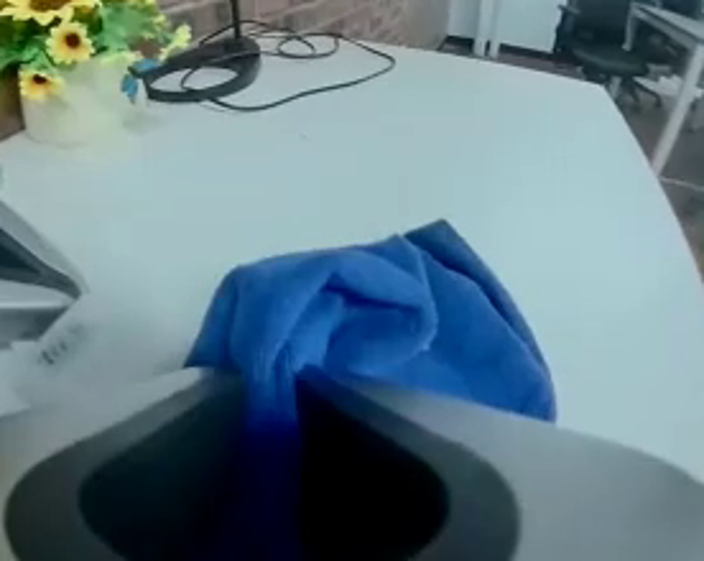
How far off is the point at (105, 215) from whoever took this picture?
It's roughly 22.5 centimeters from the lens.
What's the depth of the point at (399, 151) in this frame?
Looks like 31.3 centimeters.
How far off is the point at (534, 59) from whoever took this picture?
292.2 centimeters, roughly.
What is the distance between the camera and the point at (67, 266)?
Its depth is about 15.7 centimeters.
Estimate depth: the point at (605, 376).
Looks like 18.6 centimeters.
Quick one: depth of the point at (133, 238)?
Close to 21.6 centimeters.
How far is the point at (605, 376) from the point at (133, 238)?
That's roughly 27.1 centimeters.
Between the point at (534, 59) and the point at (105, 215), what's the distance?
Approximately 370.7 centimeters.
